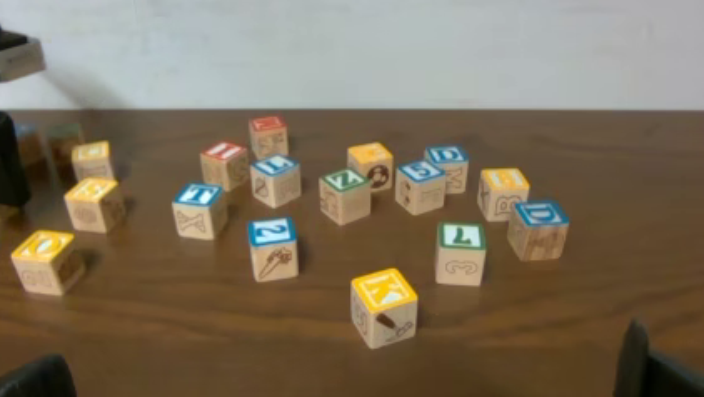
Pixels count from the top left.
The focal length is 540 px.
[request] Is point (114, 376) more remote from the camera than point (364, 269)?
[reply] No.
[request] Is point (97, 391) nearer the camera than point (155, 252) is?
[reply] Yes.
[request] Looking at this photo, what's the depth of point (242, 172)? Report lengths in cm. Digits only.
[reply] 46.2
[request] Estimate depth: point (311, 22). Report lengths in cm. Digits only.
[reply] 56.8
